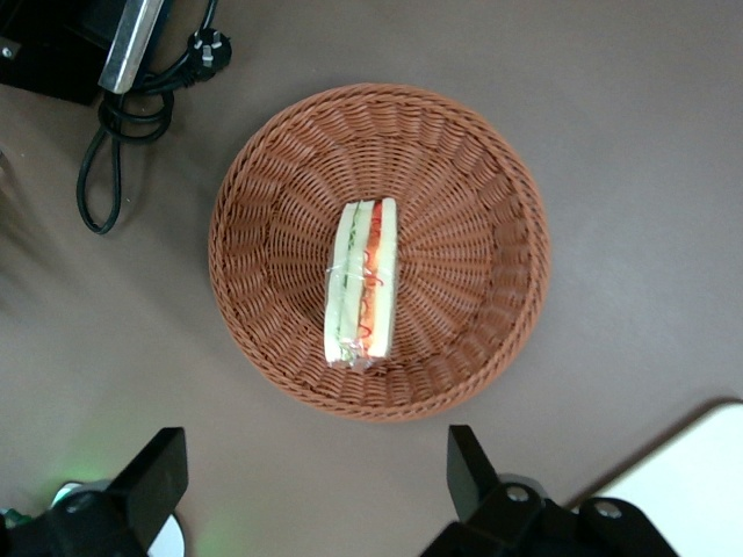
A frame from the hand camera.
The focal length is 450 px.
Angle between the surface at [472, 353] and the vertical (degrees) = 29
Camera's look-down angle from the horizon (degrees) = 77
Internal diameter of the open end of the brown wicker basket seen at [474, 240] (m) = 0.27
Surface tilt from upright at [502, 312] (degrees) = 28
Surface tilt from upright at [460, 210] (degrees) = 83
